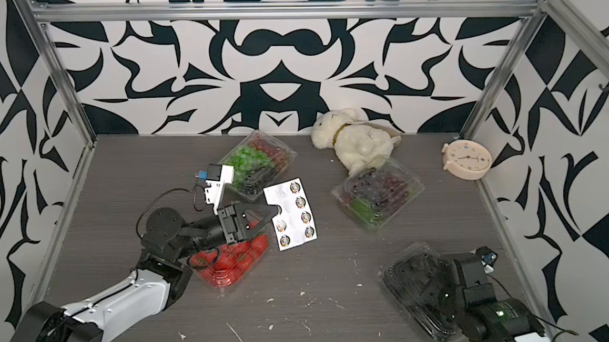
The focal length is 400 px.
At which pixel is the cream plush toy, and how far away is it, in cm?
(361, 142), 106.3 cm
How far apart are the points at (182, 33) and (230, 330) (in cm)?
72.6
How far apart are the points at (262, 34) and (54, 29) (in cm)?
51.8
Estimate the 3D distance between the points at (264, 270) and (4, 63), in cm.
74.6
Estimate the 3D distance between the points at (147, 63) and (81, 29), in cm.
17.5
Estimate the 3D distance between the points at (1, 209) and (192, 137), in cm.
55.0
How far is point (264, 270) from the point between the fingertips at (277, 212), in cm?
28.8
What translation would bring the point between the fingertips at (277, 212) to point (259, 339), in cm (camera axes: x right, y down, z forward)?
-3.4, 28.5, 14.3
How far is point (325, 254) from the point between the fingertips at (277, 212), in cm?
32.2
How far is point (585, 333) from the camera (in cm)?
81.8
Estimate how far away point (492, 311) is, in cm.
56.5
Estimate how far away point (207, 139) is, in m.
1.254
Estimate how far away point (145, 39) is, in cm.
101.6
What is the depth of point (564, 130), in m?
0.881
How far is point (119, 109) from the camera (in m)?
1.192
